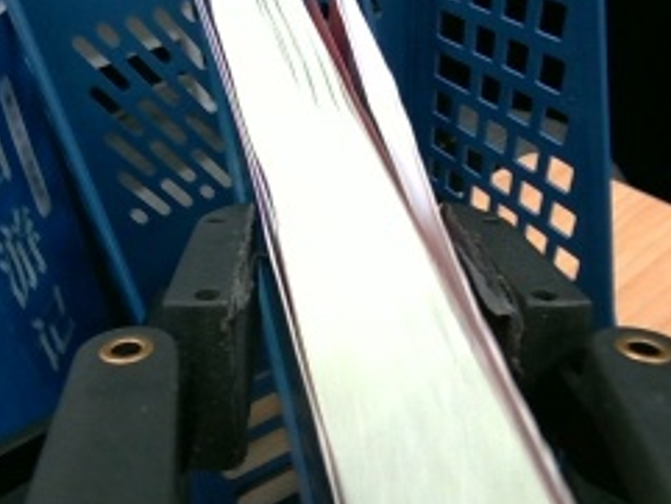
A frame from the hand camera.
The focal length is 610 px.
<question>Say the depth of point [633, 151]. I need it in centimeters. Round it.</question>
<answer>The camera is 122cm from point [633, 151].</answer>
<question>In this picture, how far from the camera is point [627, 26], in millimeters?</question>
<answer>Looks like 1144mm.</answer>
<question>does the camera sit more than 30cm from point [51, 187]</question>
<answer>No</answer>
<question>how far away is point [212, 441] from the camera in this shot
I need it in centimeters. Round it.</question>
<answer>The depth is 8cm.</answer>
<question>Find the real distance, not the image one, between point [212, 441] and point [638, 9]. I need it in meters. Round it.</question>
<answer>Roughly 1.25m.</answer>
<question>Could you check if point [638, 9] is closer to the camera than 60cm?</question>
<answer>No</answer>
